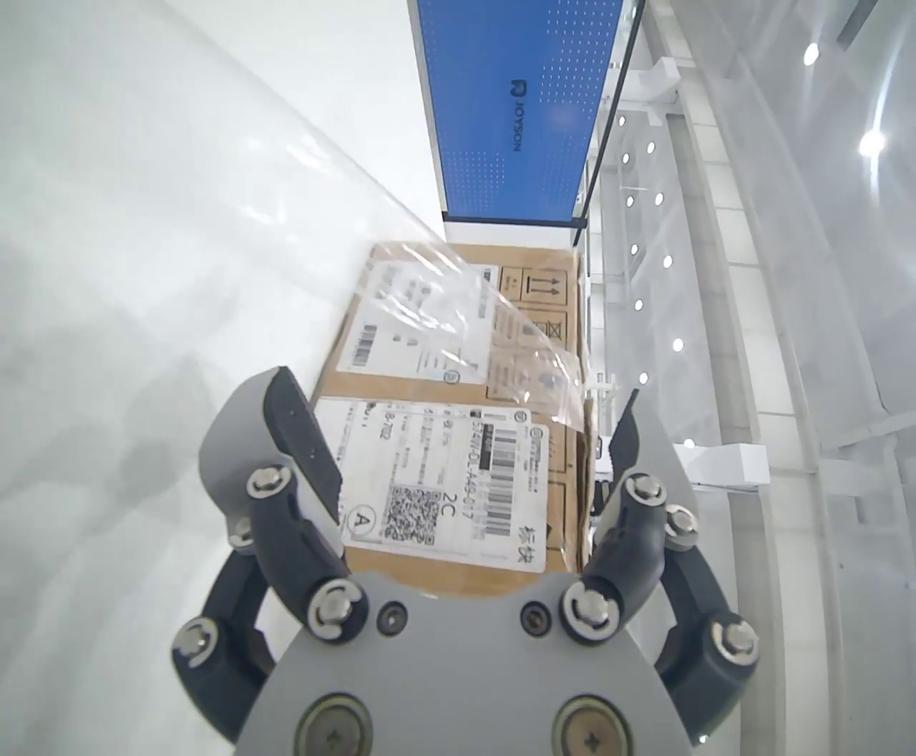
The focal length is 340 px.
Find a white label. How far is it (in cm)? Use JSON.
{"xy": [437, 481], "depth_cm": 18.9}
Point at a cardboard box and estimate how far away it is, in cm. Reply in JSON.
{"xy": [535, 279], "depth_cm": 25.1}
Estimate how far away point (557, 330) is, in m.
0.230
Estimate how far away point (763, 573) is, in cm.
549.9
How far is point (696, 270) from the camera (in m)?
7.519
